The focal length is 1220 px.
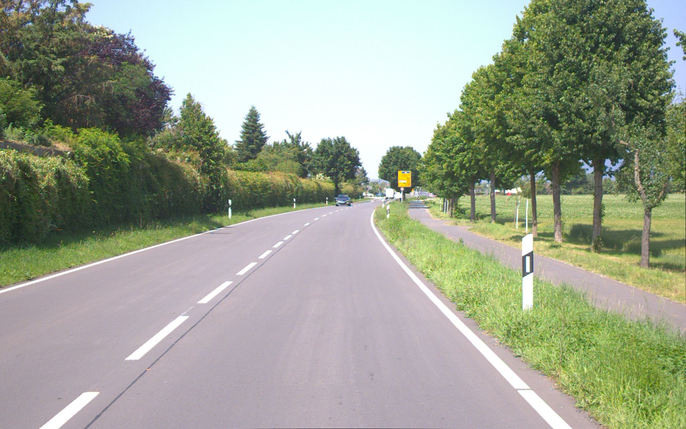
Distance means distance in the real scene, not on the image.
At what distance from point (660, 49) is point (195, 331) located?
35.6m

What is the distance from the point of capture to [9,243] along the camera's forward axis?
26.6 m

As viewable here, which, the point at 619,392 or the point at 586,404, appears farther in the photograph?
the point at 586,404

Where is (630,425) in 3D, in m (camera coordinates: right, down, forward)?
(1.81, 1.33, 7.62)

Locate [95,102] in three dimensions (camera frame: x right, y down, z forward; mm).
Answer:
(-8280, -3602, 41421)

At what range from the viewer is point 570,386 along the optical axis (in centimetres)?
954

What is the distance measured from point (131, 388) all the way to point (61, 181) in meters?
21.1

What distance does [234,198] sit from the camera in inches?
2963

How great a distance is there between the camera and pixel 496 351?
12.0 m

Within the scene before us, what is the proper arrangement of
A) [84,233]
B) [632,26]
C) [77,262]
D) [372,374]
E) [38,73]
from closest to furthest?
[372,374], [77,262], [84,233], [38,73], [632,26]

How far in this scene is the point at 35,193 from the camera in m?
27.6

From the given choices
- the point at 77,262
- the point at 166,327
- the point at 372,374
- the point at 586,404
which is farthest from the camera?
the point at 77,262

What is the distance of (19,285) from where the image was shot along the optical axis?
65.8 feet

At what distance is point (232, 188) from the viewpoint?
7396 centimetres

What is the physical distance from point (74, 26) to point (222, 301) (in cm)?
2520

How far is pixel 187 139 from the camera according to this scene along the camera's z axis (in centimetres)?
6823

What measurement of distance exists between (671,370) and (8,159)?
1953 cm

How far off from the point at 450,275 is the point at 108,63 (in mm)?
24328

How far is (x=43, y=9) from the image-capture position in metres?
42.2

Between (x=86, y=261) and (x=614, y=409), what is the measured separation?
18.5 metres

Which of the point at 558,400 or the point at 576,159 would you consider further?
the point at 576,159

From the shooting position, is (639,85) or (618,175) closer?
(639,85)

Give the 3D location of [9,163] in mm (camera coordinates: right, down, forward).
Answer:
(-6925, -972, 25561)
